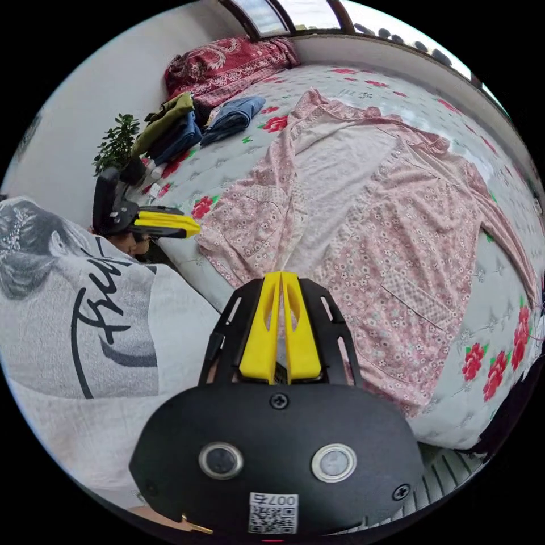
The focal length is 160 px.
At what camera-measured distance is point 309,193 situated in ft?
0.84

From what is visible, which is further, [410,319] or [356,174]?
[356,174]

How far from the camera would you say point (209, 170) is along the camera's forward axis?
381mm

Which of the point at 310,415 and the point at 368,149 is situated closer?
the point at 310,415

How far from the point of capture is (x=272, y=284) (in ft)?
0.35

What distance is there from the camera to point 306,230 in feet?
0.80

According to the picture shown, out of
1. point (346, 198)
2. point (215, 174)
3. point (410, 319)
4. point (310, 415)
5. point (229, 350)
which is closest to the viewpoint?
point (310, 415)

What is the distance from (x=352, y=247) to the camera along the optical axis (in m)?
0.21

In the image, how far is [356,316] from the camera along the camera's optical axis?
0.19 m

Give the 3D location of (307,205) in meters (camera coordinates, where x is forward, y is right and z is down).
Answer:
(0.251, 0.057, -0.123)

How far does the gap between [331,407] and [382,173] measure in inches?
13.76

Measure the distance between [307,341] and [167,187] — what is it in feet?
2.15

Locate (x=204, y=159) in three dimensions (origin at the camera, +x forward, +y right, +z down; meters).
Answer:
(0.408, -0.227, -0.391)

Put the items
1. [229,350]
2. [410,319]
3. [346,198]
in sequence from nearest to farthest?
[229,350]
[410,319]
[346,198]

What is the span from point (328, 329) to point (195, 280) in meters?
0.30

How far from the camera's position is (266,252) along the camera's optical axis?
0.26 metres

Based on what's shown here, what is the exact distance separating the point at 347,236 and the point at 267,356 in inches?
8.34

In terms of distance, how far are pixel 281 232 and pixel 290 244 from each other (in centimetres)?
2.7

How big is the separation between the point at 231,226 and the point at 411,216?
316mm

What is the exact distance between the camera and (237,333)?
2.88 inches

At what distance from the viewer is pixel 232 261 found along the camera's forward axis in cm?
27.0

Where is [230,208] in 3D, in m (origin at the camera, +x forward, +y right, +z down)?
(0.292, -0.087, -0.139)

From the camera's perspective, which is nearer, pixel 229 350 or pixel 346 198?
pixel 229 350
